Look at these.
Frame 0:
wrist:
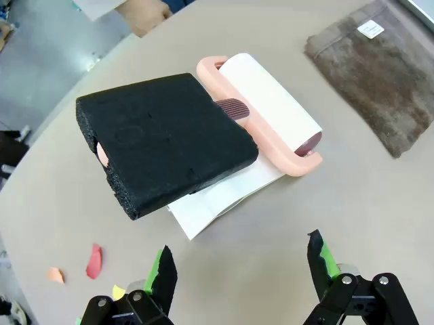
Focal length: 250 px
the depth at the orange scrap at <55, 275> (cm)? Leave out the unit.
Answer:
26.8
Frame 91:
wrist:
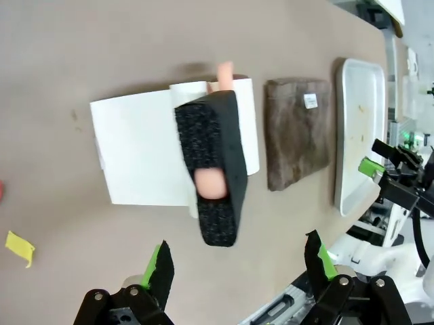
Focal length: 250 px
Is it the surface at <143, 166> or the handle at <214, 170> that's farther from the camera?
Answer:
surface at <143, 166>
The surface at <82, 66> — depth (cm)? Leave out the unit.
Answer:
19.0
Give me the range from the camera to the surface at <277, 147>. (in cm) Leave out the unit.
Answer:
34.8
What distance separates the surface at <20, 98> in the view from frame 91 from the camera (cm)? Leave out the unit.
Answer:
16.0
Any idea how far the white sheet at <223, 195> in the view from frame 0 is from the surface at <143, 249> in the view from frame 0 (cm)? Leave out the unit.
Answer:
14.3
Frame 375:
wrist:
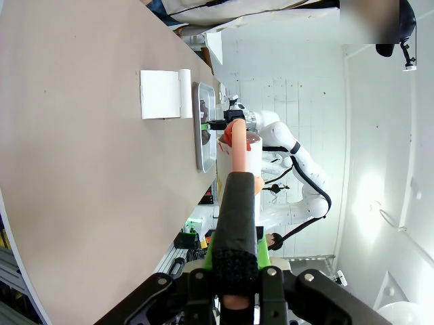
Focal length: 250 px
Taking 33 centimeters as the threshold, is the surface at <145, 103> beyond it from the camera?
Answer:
Yes
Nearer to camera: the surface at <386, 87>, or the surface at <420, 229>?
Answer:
surface at <420, 229>
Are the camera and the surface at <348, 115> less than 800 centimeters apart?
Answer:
Yes
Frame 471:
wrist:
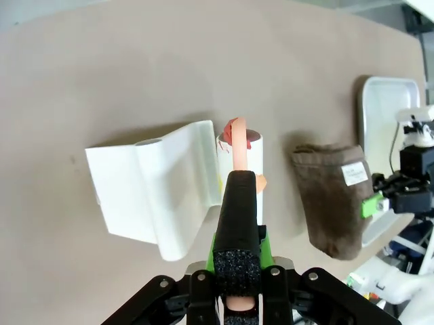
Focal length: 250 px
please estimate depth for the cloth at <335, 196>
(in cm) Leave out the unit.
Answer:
29.8
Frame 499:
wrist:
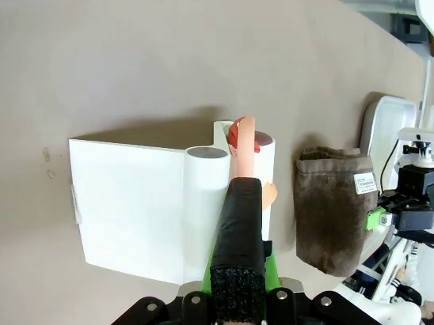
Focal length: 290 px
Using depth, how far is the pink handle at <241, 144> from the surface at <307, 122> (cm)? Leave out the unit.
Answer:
18.4
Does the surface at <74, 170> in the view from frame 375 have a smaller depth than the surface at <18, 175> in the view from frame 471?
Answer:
No
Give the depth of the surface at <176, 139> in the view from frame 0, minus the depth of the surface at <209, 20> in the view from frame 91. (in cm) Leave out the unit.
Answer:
-12.4
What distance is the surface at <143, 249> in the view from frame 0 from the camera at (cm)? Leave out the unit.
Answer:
25.0
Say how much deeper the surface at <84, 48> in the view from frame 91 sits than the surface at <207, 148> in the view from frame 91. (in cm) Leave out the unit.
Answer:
6.9
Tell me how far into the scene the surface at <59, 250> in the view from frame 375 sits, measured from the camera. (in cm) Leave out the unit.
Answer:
24.4
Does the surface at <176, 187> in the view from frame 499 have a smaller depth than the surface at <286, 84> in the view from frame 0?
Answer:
Yes
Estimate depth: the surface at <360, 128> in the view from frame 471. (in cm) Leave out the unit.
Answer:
39.4
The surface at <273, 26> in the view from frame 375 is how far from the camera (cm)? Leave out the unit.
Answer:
304.3
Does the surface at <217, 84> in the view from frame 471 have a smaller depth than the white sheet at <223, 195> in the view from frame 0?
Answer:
No
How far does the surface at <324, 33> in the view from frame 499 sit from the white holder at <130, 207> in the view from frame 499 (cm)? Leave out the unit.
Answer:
29.7
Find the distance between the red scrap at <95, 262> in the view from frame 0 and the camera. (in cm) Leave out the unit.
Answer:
25.9
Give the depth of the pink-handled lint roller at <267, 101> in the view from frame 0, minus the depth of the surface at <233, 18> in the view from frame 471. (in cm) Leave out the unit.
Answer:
-7.4
